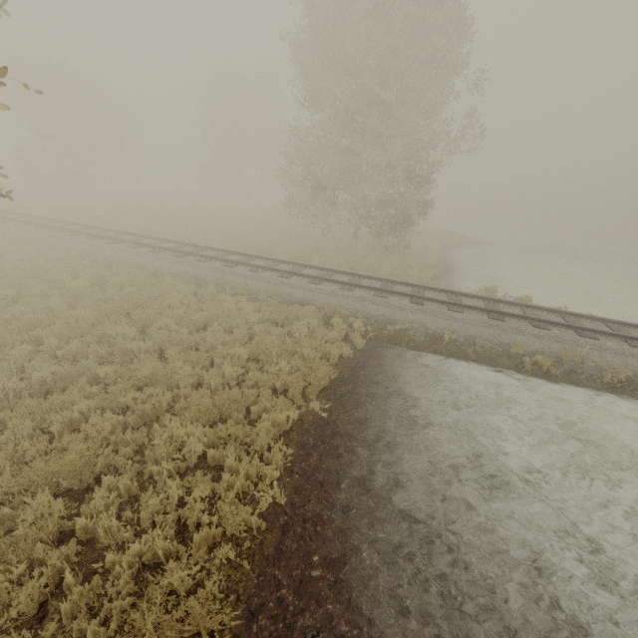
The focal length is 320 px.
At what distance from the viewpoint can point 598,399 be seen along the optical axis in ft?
29.6

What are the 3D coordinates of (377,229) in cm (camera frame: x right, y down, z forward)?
(371, -567, 2028)

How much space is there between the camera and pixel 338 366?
8961 mm

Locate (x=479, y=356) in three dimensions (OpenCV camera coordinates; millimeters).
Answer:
(5059, 1175, 10023)

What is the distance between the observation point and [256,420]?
22.1 ft

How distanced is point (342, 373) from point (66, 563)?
20.5ft

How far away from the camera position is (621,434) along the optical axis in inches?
308

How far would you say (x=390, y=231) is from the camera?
66.3 feet

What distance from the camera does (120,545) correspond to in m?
4.32

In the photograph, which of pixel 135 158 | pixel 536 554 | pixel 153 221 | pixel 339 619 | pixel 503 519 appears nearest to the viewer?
pixel 339 619

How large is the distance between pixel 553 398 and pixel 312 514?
7.74 m

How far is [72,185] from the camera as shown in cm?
3288

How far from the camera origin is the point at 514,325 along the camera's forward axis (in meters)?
11.1

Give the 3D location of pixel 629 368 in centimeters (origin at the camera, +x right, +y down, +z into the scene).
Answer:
(916, 146, 941)

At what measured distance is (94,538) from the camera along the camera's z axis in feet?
14.4

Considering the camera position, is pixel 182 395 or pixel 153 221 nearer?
pixel 182 395

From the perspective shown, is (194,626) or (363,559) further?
(363,559)

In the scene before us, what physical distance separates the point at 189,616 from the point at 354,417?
445 centimetres

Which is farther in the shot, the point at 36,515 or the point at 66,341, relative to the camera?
the point at 66,341

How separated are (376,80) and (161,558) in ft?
71.7

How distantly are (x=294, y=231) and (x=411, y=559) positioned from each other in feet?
80.0

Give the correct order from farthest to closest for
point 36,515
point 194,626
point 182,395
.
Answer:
point 182,395, point 36,515, point 194,626
